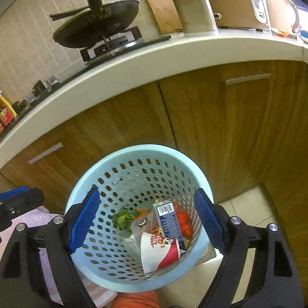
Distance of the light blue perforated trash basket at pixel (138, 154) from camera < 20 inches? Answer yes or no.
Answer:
Yes.
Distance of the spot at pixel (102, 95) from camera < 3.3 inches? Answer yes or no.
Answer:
No.
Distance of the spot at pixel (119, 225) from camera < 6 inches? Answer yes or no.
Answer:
No.
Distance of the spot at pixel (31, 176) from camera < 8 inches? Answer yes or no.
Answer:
No.
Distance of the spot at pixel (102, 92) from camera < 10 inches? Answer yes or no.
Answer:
Yes.
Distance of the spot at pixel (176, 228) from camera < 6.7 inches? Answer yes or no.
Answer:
No.
